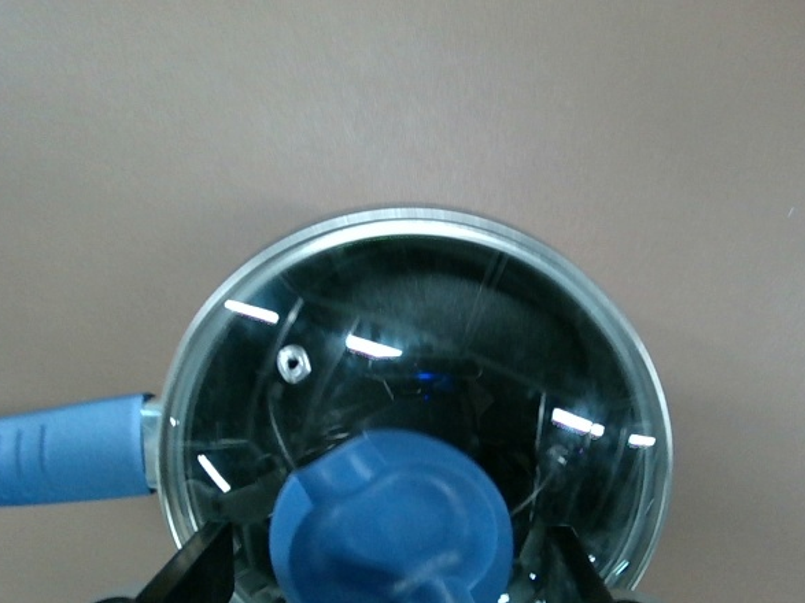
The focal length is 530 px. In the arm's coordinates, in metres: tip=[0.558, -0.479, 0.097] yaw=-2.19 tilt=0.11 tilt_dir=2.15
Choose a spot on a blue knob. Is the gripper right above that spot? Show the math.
Blue knob: pixel (390, 550)
Spot straight below the gripper: (390, 535)
Error right in the image ≈ 0.004 m
Error up in the image ≈ 0.012 m (as if seen from straight overhead; perspective puts the point's pixel below the landing spot)
Image right, in the arm's axes = (cos(yaw), sin(yaw)) = (cos(-2.19), sin(-2.19)) = (-0.580, -0.814)
Image up, in the arm's axes = (-sin(yaw), cos(yaw)) = (0.814, -0.580)
Move = error right × image right + error up × image up = 0.004 × (-0.580, -0.814) + 0.012 × (0.814, -0.580) = (0.007, -0.010) m
Target = tip + move = (0.558, -0.479) + (0.007, -0.010) = (0.565, -0.489) m
Distance to move = √(0.007² + (-0.010)²) = 0.012 m
Lined up (within 0.02 m)? 0.012 < 0.02, so yes
